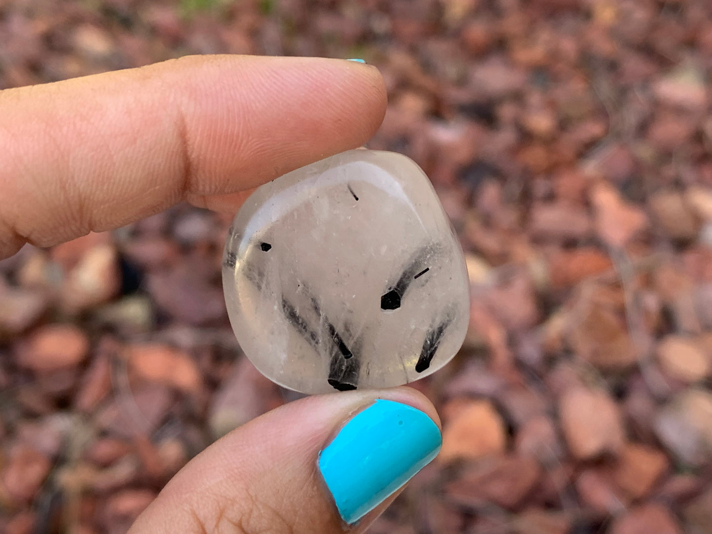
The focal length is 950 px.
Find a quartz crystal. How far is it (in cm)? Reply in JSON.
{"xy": [346, 276], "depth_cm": 10.6}
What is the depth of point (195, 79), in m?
0.115
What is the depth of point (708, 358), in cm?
14.3
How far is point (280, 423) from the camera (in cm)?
10.4
